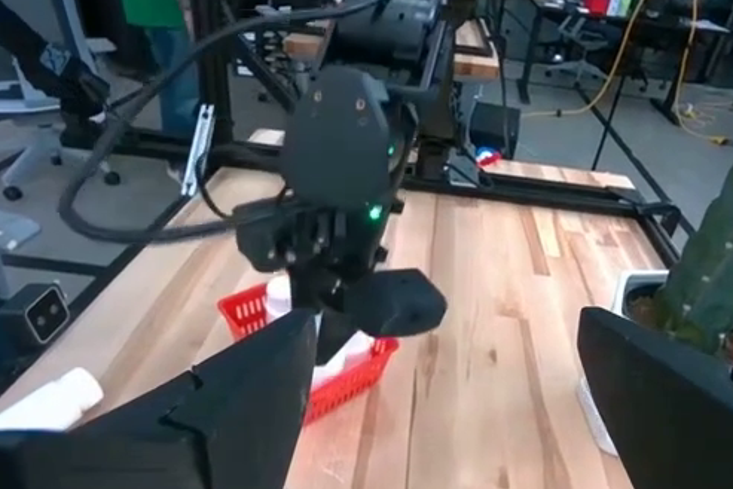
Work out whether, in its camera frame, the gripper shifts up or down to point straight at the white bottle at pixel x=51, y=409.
Down
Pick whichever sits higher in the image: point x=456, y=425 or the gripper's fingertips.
The gripper's fingertips
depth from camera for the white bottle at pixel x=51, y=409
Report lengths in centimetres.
38.1 centimeters
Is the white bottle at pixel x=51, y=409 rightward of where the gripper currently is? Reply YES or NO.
NO
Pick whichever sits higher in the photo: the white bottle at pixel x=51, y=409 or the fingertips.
The fingertips
